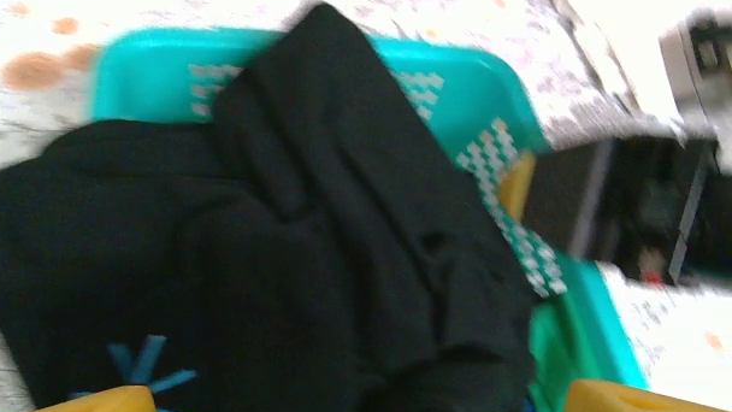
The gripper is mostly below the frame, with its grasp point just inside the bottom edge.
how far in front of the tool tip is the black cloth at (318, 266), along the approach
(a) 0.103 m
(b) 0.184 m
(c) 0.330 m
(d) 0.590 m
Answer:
a
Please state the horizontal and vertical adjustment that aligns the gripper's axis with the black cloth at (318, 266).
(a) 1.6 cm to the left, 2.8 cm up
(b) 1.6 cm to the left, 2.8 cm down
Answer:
b
